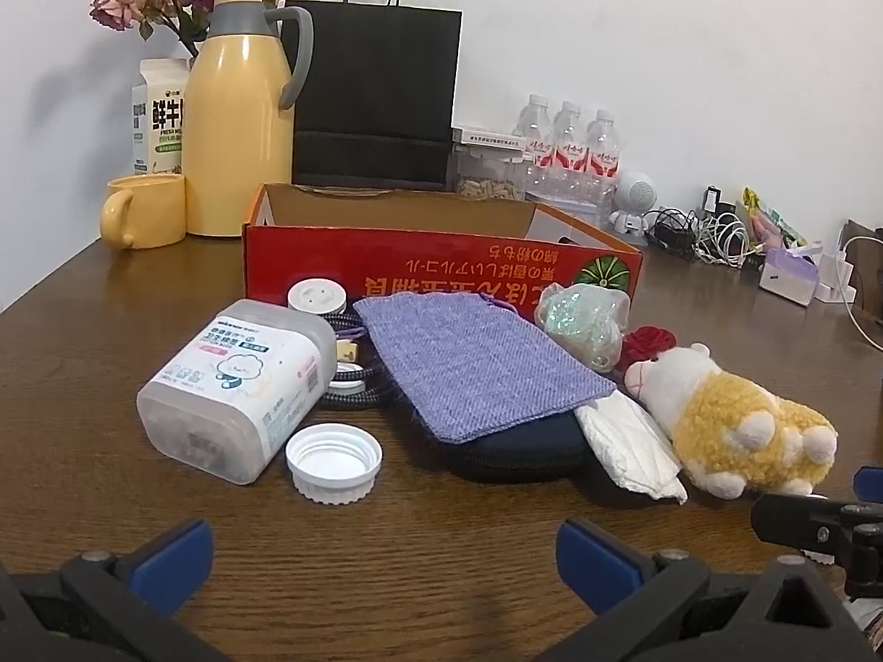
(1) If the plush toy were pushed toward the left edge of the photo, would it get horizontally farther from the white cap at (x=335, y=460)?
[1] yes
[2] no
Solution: 2
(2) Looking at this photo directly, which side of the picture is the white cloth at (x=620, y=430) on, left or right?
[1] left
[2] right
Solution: 2
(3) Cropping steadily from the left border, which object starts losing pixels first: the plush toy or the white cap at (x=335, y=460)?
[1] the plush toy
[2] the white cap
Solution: 2
